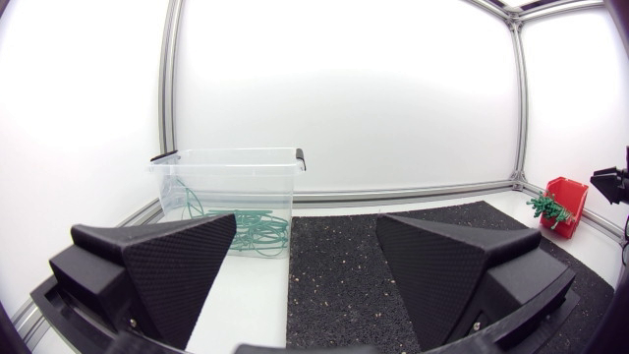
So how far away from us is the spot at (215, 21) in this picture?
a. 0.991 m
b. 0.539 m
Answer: b
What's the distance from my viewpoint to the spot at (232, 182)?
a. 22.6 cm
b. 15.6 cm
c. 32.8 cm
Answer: c
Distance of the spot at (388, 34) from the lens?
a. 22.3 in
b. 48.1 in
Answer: a
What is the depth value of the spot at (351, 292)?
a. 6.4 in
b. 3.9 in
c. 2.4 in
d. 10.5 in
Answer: d
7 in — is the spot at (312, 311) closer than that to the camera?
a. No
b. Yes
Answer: a
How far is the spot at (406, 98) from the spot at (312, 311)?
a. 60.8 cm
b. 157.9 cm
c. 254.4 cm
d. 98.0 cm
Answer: a
